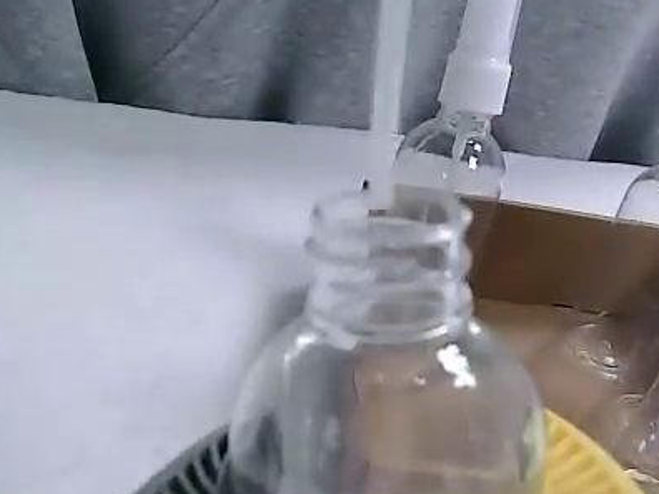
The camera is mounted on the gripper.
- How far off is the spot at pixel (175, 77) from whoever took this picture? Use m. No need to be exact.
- 0.42 m
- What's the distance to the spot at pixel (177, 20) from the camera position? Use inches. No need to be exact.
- 16 in
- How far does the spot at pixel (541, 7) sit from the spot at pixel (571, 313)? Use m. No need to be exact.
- 0.18 m
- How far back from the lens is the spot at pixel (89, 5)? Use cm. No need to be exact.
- 40 cm
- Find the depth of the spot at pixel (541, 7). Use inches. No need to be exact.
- 16 in
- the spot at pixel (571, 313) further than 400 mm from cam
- no
